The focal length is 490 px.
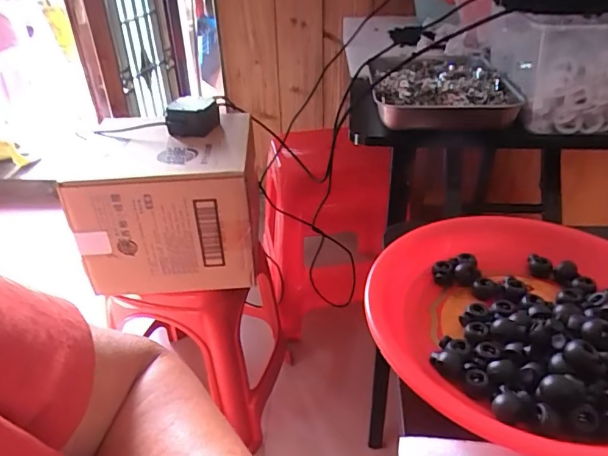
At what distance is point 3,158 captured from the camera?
191.8 cm

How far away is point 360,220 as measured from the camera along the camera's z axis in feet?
4.52

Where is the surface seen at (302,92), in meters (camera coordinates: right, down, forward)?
(-0.006, -0.417, 1.495)

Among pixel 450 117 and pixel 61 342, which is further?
pixel 450 117

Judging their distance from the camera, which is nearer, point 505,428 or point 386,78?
point 505,428

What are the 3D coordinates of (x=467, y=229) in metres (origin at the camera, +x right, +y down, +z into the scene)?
(0.145, 0.001, 0.431)

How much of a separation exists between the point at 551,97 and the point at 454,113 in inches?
4.77

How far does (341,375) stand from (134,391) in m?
0.95

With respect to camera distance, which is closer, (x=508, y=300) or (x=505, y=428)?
(x=505, y=428)

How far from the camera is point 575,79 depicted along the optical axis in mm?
631

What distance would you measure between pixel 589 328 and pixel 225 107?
779mm

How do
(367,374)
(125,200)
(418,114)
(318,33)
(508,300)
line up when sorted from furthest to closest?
(318,33) → (367,374) → (125,200) → (418,114) → (508,300)

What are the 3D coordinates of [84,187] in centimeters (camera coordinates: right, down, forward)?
(-32.6, -6.0, 72.2)

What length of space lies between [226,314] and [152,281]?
0.15 metres

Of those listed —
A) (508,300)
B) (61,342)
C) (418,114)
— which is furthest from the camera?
(418,114)

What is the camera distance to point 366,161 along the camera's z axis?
1.07m

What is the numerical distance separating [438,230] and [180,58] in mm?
1387

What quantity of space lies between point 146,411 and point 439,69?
70.3cm

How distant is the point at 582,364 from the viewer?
28.7cm

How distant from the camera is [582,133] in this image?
0.65m

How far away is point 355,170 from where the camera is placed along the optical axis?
3.753ft

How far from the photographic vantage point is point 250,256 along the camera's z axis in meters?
0.83

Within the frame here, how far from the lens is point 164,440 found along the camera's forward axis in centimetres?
26.3
